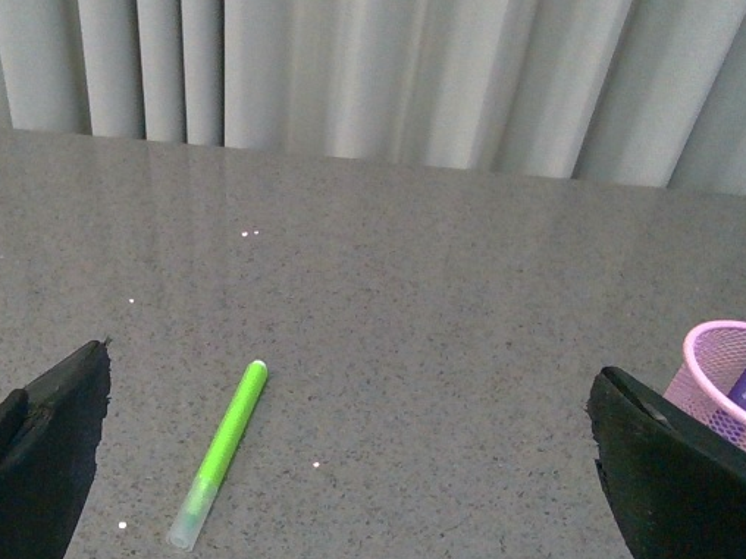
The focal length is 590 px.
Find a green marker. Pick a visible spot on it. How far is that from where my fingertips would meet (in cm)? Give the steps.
Where the fingertips would meet: at (346, 365), depth: about 10.2 cm
Green marker: at (182, 534), depth: about 30.7 cm
Ahead = object depth - fingertip depth = 30.7 - 10.2 = 20.5 cm
Right of the fingertips: about -6.8 cm
Down from the fingertips: about 13.3 cm
Straight-line distance = sqrt(ahead^2 + right^2 + down^2) = sqrt(20.5^2 + (-6.8)^2 + 13.3^2) = 25.4 cm
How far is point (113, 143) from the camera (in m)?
0.731
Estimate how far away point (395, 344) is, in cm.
44.4
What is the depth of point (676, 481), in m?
0.080
